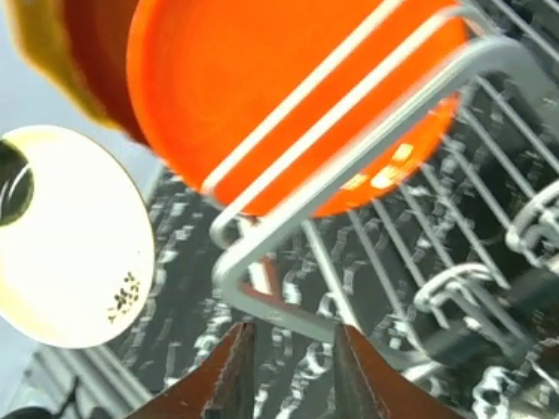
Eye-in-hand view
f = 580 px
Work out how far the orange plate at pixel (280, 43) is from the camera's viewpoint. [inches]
10.2 inches.
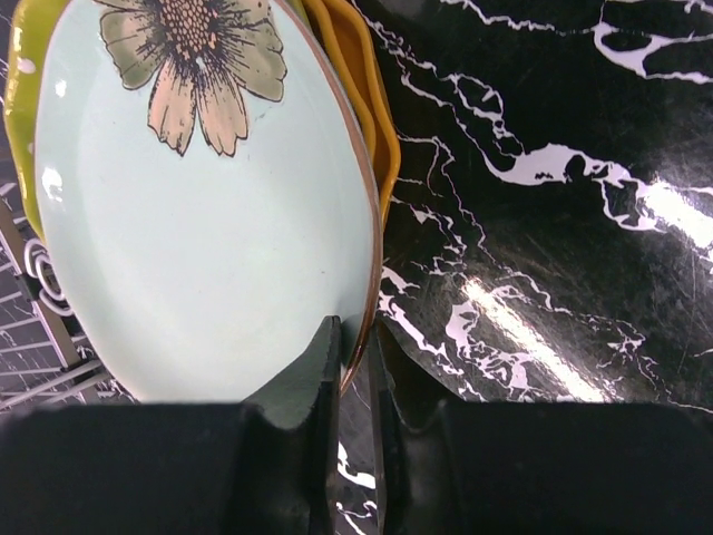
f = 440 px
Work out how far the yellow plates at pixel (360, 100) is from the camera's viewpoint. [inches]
6.3 inches.
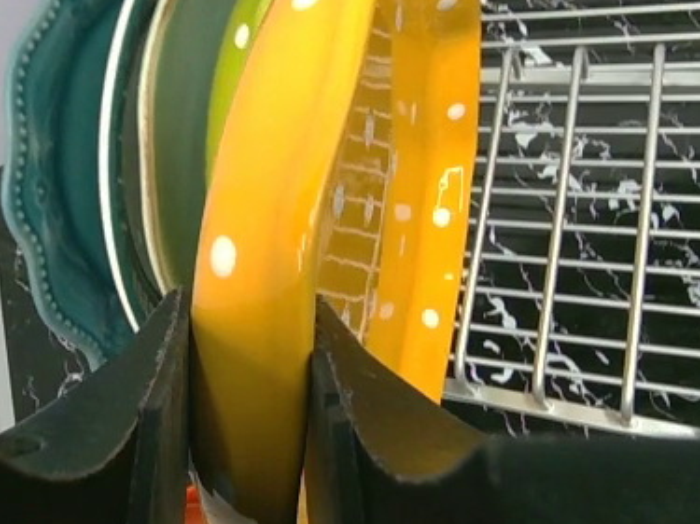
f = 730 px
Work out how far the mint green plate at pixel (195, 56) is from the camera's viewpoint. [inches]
8.2 inches.
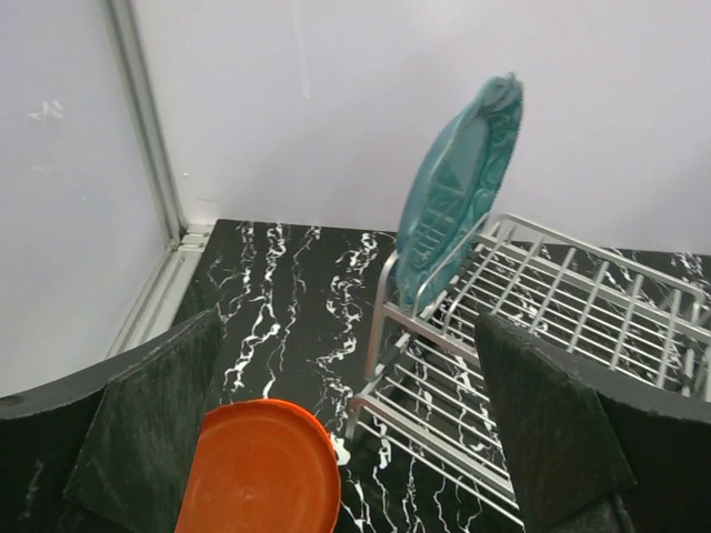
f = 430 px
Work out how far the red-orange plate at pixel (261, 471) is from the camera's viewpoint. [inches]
17.0 inches.
